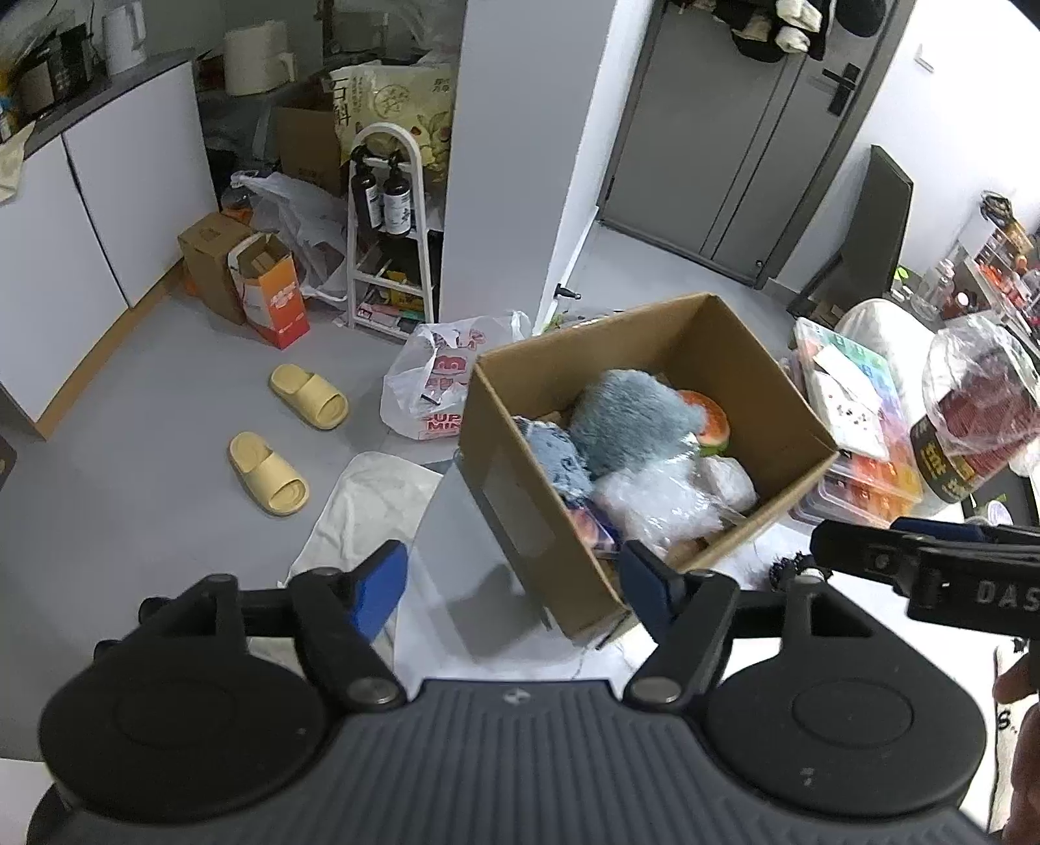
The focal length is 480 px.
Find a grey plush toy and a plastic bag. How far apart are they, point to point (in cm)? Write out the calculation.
Grey plush toy: at (630, 420), depth ≈ 27.5 cm
Plastic bag: at (428, 379), depth ≈ 95.8 cm
Gap across the image ≈ 26.2 cm
Depth gap = 95.8 - 27.5 = 68.3 cm
Straight-line distance = sqrt(gap across the image^2 + depth gap^2) = sqrt(26.2^2 + 68.3^2) = 73.2 cm
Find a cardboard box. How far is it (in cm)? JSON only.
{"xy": [261, 265], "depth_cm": 104.0}
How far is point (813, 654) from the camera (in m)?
0.060
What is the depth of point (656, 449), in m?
0.275
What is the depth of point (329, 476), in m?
1.048
